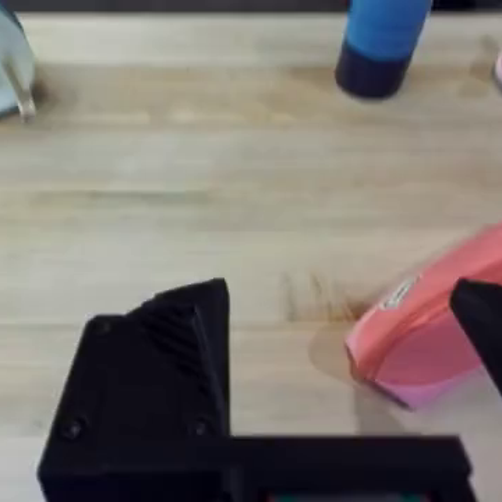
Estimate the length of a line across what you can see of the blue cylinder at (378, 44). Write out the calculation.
Physical span ~ 6.6 cm
Edge pixels: (346, 37), (411, 52)
Span in the image = sqrt((411 - 346)**2 + (52 - 37)**2) = 67 px
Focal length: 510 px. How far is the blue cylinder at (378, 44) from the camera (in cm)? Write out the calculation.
Distance = focal length * physical span / span in the image = 510 * 6.6 / 67 = 50.2 cm
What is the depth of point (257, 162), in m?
0.511
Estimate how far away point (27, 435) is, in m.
0.384
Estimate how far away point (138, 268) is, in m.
0.452
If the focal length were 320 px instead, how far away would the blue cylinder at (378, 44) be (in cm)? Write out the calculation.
Distance = focal length * physical span / span in the image = 320 * 6.6 / 67 = 31.5 cm
